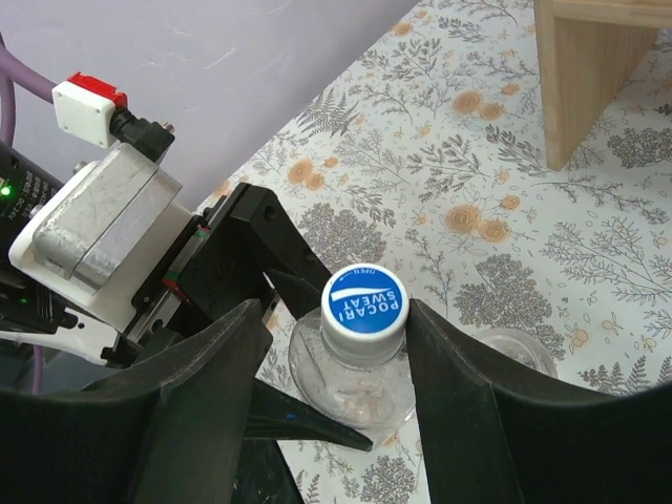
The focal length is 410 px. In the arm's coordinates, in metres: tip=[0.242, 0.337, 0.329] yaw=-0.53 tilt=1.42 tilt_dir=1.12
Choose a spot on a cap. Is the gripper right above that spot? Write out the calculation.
Cap: pixel (364, 298)
Where the gripper would land: (332, 309)
Gap right in the image ≈ 0.014 m
Gap up in the image ≈ -0.001 m
Image right, in the arm's axes = (cos(yaw), sin(yaw)) = (cos(-0.53), sin(-0.53)) = (0.863, -0.506)
Image up, in the arm's axes = (-sin(yaw), cos(yaw)) = (0.506, 0.863)
Move = gap right × image right + gap up × image up = 0.014 × (0.863, -0.506) + (-0.001) × (0.506, 0.863) = (0.012, -0.008) m
New position = tip + move = (0.242, 0.337) + (0.012, -0.008) = (0.254, 0.329) m
Length of the move = √(0.012² + (-0.008)²) = 0.014 m
Lined up (within 0.02 m)? 0.014 < 0.02, so yes
